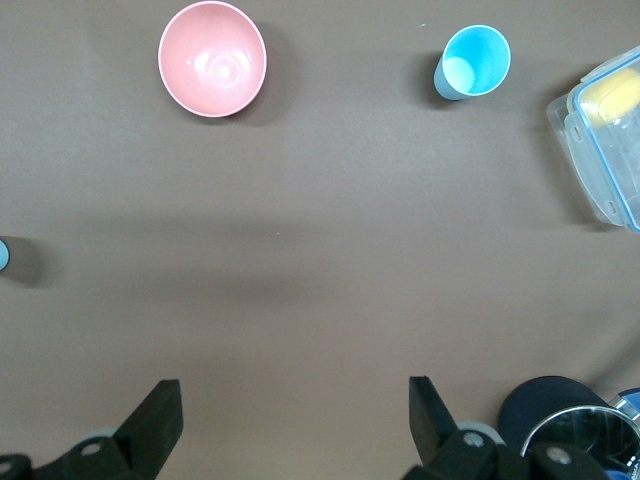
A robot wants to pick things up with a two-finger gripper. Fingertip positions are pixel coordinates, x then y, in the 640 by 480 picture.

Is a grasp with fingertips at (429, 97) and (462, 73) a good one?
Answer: Yes

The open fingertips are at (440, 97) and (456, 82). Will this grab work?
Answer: Yes

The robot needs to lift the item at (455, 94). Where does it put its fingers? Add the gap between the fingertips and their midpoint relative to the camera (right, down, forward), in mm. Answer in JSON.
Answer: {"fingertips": [[437, 96], [455, 78]], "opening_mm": 30, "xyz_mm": [153, -191, 476]}

